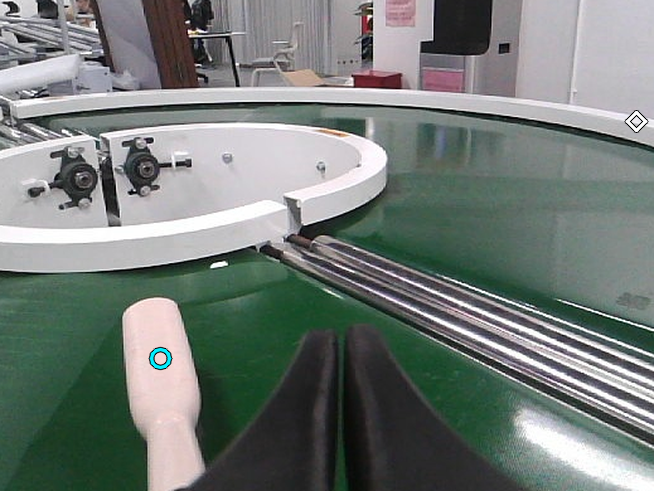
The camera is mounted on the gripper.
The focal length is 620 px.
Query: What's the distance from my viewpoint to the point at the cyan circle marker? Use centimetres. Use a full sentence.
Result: The depth of the point at the cyan circle marker is 37.5 centimetres.
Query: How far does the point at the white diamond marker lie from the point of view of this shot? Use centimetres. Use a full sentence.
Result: Relative to the camera, the point at the white diamond marker sits at a depth of 113.0 centimetres.
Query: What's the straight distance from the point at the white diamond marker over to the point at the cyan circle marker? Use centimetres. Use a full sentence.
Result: The point at the cyan circle marker lies at a distance from the point at the white diamond marker of about 104.8 centimetres.
